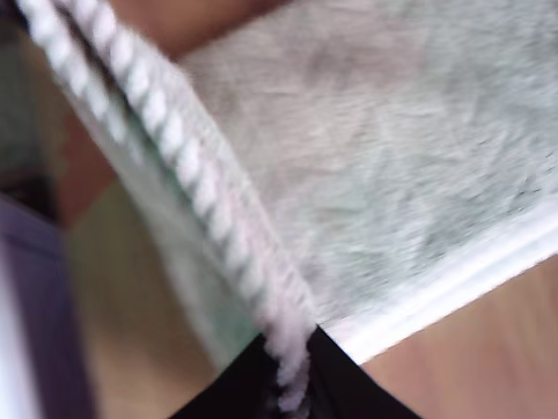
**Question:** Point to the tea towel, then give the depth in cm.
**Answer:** (x=427, y=141), 19.8 centimetres

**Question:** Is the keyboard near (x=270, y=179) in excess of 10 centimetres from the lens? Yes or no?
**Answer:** I can't answer that: there isn't a keyboard in the photo.

